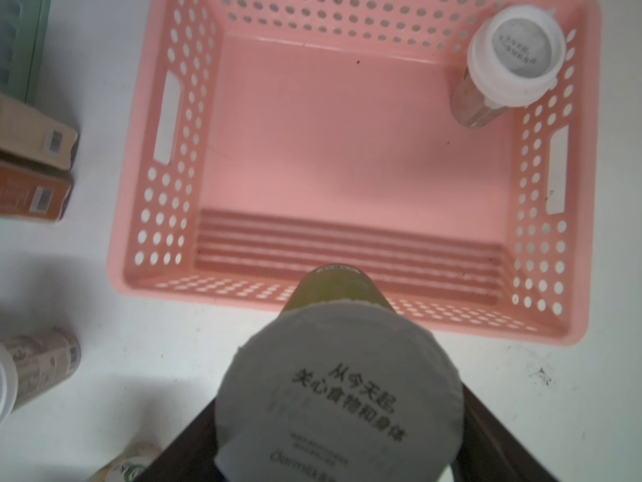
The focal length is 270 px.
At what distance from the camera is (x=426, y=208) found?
0.267 m

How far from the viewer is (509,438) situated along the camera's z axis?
0.060 metres

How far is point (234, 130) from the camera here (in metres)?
0.278

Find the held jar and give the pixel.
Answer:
(338,400)

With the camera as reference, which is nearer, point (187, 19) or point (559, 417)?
point (187, 19)

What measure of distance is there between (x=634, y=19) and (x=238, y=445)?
50.7 cm

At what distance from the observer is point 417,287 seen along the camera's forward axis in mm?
264

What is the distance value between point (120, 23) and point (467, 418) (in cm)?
41.7

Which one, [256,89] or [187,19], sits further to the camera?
[256,89]

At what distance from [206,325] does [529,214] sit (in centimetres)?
32.4

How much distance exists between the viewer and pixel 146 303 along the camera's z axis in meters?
0.276

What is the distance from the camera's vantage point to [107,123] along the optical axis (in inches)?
11.30

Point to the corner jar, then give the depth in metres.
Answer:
[515,50], 0.193 metres

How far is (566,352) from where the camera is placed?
0.257m

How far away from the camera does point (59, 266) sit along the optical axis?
0.923 ft

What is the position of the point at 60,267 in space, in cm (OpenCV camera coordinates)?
(-25.0, 2.4, 28.1)

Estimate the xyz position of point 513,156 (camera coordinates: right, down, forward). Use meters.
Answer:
(0.199, -0.081, 0.264)

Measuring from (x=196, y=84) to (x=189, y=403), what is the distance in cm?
27.4
